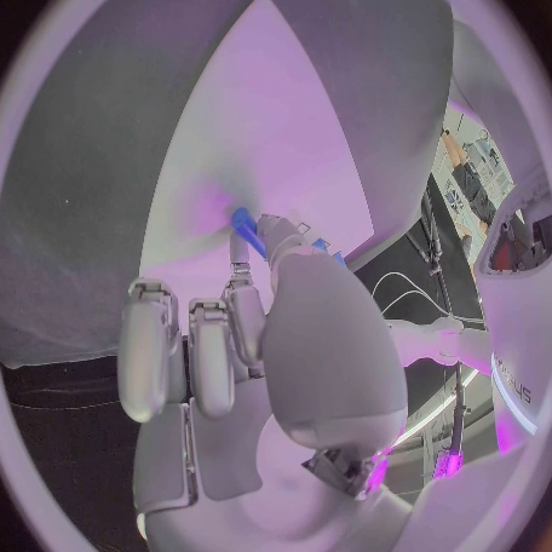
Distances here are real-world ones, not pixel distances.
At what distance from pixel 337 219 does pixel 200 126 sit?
0.18 m

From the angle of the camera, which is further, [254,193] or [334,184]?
[334,184]

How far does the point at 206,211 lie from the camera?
10.4cm

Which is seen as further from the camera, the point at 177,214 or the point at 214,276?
the point at 214,276

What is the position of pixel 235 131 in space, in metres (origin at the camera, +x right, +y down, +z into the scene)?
(-0.021, -0.060, 0.071)

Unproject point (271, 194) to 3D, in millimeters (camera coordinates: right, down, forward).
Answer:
(-3, -50, 119)

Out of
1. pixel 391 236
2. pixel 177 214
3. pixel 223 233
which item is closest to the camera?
pixel 177 214

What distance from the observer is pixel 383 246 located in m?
0.54

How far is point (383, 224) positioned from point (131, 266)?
0.43 meters

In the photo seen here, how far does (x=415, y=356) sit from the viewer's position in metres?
0.34

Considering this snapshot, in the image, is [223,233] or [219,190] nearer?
[219,190]

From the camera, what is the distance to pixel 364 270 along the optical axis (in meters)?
0.67

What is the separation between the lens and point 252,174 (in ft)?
0.32

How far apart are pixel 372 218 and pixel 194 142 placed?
28.4cm

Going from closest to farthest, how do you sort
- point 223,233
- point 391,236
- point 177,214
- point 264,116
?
point 264,116 < point 177,214 < point 223,233 < point 391,236

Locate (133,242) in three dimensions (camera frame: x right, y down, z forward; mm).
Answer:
(-104, -20, 91)

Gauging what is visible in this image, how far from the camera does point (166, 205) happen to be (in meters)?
0.08

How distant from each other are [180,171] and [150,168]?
0.02 m

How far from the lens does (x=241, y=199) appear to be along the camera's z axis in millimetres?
110

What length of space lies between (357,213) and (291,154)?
15.7 cm

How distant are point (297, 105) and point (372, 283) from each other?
71.9 cm

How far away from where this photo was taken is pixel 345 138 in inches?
4.01

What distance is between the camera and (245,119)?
0.07 metres
